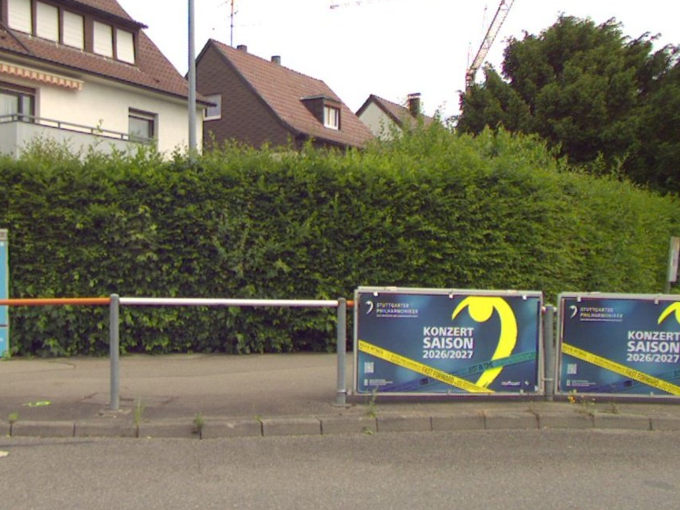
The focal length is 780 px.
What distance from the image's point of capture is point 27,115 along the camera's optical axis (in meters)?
15.7

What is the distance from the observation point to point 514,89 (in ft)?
73.9

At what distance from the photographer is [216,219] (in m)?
10.2

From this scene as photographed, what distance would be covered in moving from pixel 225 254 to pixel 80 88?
487 inches

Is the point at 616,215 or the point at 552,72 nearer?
the point at 616,215

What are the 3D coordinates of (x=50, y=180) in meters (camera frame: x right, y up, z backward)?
(-3.76, 0.95, -9.74)

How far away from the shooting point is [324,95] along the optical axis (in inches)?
1368

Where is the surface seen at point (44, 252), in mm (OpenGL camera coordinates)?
(-3818, 24, -9683)

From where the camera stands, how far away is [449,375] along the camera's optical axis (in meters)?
7.60

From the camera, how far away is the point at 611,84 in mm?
21713

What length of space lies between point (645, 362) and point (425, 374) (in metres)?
2.15

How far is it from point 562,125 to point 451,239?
11462 mm

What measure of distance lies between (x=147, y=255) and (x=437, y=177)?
408cm

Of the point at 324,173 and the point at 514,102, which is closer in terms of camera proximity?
the point at 324,173

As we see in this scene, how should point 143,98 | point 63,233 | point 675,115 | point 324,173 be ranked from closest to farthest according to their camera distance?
point 63,233 → point 324,173 → point 675,115 → point 143,98

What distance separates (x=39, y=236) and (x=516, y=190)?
660 cm

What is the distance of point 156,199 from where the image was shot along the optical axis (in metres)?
10.1

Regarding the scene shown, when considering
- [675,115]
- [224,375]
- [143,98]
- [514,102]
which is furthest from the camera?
[514,102]

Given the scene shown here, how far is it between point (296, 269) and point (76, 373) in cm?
336

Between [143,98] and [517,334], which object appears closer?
[517,334]

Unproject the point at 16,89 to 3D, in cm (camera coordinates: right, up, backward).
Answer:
(-810, 405, -1856)

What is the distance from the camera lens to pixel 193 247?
33.0ft

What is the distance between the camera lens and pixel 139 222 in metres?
9.91
